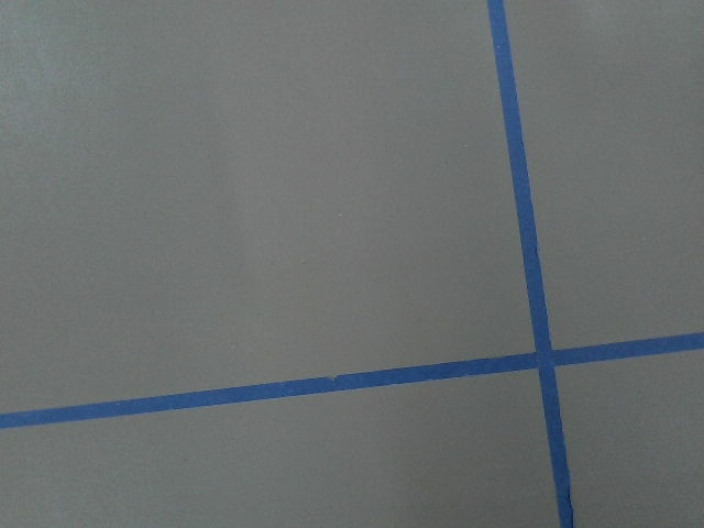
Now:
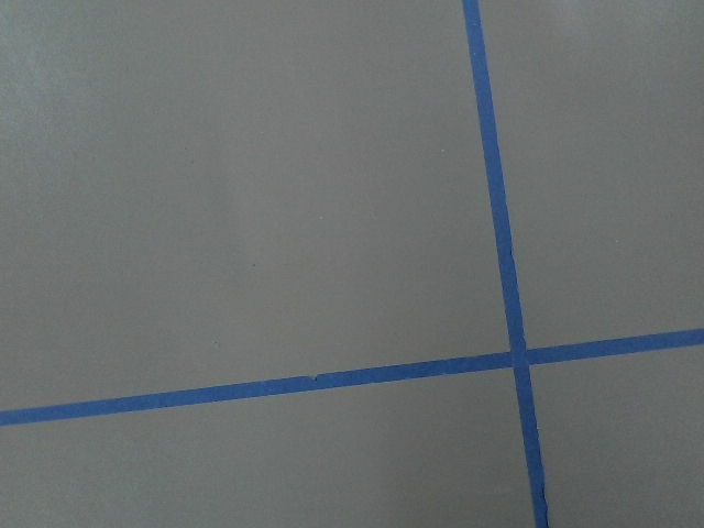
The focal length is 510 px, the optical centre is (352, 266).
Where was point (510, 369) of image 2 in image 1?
[535, 370]
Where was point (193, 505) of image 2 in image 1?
[209, 508]
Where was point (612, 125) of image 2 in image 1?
[640, 120]
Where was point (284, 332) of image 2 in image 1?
[302, 332]
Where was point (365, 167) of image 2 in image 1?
[386, 163]
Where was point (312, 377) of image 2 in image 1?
[332, 379]
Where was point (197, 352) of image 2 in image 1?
[213, 353]
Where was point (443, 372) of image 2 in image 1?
[466, 373]
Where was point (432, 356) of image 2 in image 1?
[455, 357]
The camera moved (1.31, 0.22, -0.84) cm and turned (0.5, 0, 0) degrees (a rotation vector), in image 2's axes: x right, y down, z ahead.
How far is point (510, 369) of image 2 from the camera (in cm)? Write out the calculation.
In image 1: (535, 370)
Lens distortion: small
Without the rotation = (535, 370) rotated by (-0.5, 0, 0) degrees = (535, 375)
Disparity in x = 535 - 510 = 25 px
Pixels from centre = 535 - 352 = 183 px
Depth = (focal length × move right - pixels from centre × move ahead) / disparity = (510 × 1.31 - 183 × (-0.84)) / 25 = (668.1 - (-153.72)) / 25 = 821.82 / 25 = 32.9 cm
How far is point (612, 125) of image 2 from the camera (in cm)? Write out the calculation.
In image 1: (640, 120)
Lens distortion: small
Without the rotation = (640, 120) rotated by (-0.5, 0, 0) degrees = (639, 125)
Disparity in x = 639 - 612 = 27 px
Pixels from centre = 639 - 352 = 287 px
Depth = (focal length × move right - pixels from centre × move ahead) / disparity = (510 × 1.31 - 287 × (-0.84)) / 27 = (668.1 - (-241.08)) / 27 = 909.18 / 27 = 33.7 cm
